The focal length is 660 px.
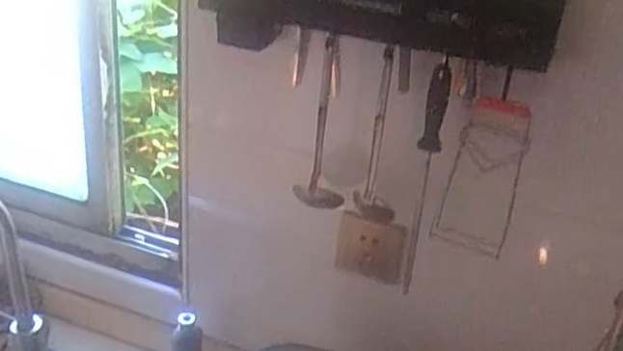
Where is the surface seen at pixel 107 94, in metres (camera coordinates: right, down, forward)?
(-0.317, -0.125, 1.023)

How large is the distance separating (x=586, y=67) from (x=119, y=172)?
0.724m

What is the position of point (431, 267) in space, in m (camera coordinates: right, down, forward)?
(0.152, 0.116, 0.831)

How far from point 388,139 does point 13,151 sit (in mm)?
679

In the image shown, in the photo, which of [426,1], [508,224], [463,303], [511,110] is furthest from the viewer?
[463,303]

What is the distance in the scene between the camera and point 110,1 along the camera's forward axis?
971 mm

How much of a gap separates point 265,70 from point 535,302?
1.474 feet

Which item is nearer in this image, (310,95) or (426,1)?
(426,1)

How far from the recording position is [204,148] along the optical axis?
1025mm

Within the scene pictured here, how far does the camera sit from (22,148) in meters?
1.126

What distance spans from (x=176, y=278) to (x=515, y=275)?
518mm

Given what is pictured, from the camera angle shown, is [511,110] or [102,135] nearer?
[511,110]

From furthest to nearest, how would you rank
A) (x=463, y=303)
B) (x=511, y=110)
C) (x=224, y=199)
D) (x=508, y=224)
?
(x=224, y=199)
(x=463, y=303)
(x=508, y=224)
(x=511, y=110)

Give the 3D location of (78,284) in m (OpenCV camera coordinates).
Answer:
(-0.392, 0.184, 1.108)

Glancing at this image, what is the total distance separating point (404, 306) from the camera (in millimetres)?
884

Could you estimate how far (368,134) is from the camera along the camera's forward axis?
842mm

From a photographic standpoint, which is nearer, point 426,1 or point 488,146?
point 426,1

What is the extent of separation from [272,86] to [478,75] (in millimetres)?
302

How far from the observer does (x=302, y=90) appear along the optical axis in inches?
33.40

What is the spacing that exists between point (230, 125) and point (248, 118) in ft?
0.139

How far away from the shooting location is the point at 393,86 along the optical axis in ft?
2.472

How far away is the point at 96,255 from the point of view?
1.100m

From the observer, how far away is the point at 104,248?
1.099m
